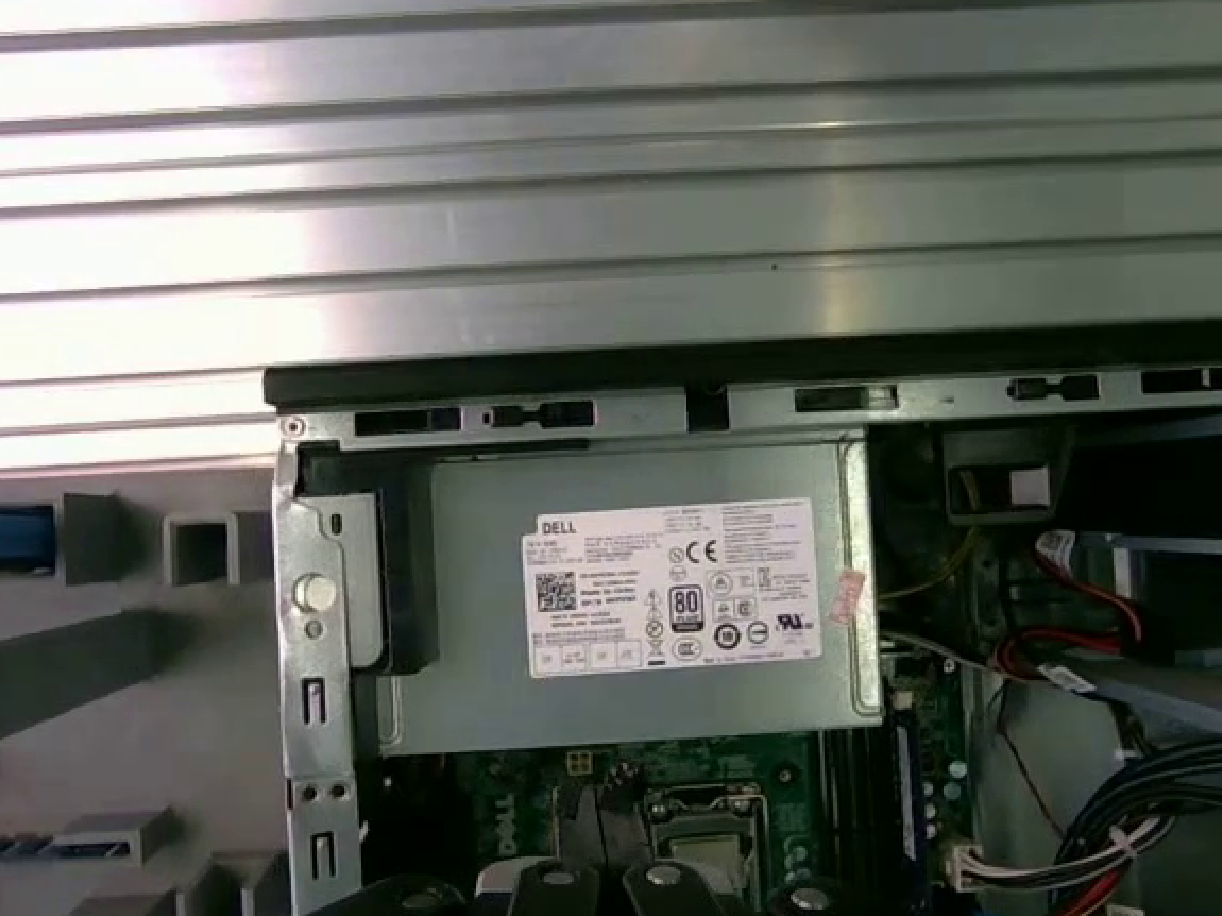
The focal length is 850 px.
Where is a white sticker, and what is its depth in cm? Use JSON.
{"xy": [670, 585], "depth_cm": 22.2}
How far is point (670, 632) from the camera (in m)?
0.221
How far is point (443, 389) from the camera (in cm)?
21.1
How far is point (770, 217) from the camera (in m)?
0.386
